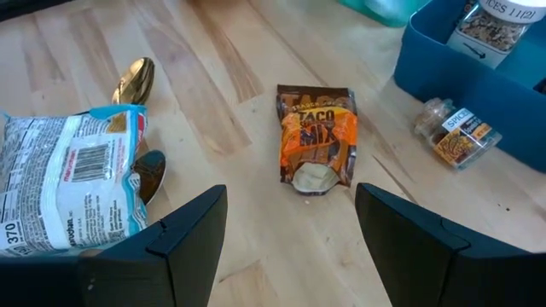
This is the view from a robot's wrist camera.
Question: For the spoon at pixel [131, 93], the stationary target, which direction must the white-capped jar at pixel [493, 26] be moved horizontally in the image? Answer in JSON.
Answer: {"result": "left"}

Question: Along the horizontal axis, does the gripper sit right of the packet at pixel [316, 109]? Answer in JSON.
Answer: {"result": false}

Question: Up or down in the image: which way must the packet at pixel [316, 109] move to reach the white-capped jar at pixel [493, 26]? Answer in JSON.
Answer: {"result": "up"}

